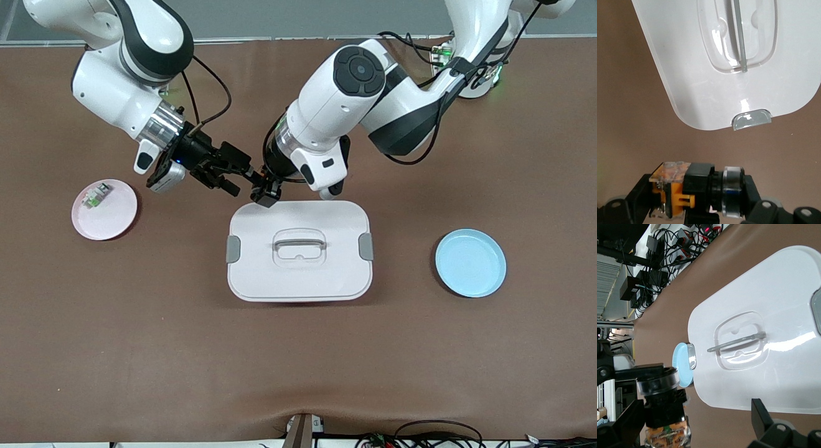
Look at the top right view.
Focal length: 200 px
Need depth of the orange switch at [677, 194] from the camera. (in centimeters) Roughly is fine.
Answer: 13 centimeters.
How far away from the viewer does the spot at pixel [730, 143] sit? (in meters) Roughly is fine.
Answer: 0.57 meters.
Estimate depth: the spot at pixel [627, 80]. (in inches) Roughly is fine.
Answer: 17 inches.
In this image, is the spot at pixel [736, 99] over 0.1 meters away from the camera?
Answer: Yes.
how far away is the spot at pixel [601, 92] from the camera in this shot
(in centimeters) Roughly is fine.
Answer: 45 centimeters.
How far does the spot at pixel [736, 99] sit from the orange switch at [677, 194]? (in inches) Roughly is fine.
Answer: 8 inches.
